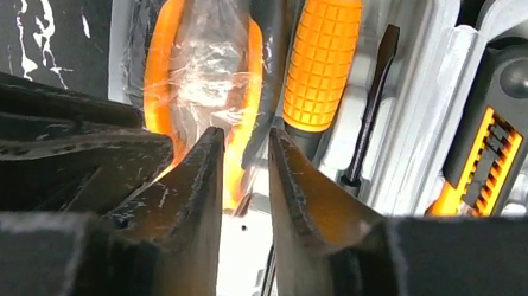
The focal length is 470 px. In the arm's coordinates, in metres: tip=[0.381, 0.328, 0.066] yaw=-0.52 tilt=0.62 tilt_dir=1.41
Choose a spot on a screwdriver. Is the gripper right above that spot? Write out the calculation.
Screwdriver: pixel (325, 39)
Going straight down, the gripper lands at: (267, 111)
Error right in the picture ≈ 0.021 m
Error up in the picture ≈ 0.029 m
Picture right, in the arm's axes = (cos(yaw), sin(yaw)) = (cos(-0.52), sin(-0.52)) = (0.868, -0.497)
Picture up, in the arm's axes = (-sin(yaw), cos(yaw)) = (0.497, 0.868)
Move = error right × picture right + error up × picture up = 0.021 × (0.868, -0.497) + 0.029 × (0.497, 0.868) = (0.033, 0.015) m
New position = tip + move = (0.381, 0.328) + (0.033, 0.015) = (0.414, 0.343) m
Length of the move = √(0.033² + 0.015²) = 0.036 m
Lined up (within 0.02 m)? 0.036 ≥ 0.02, so no
